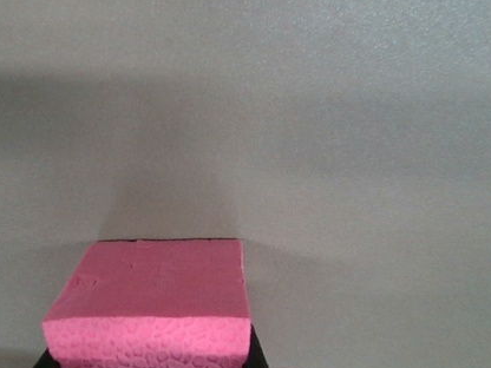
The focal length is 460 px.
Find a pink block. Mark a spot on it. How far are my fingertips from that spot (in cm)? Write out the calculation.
Where the fingertips would meet: at (157, 345), depth ≈ 16.4 cm
Pink block: at (145, 329), depth ≈ 12.6 cm
Ahead = object depth - fingertip depth = 12.6 - 16.4 = -3.8 cm
Right of the fingertips ≈ -0.1 cm
Down from the fingertips ≈ -1.8 cm
Straight-line distance = sqrt(ahead^2 + right^2 + down^2) = sqrt((-3.8)^2 + (-0.1)^2 + (-1.8)^2) = 4.2 cm
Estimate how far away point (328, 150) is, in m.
0.168
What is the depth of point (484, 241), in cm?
17.6
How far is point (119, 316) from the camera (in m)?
0.126
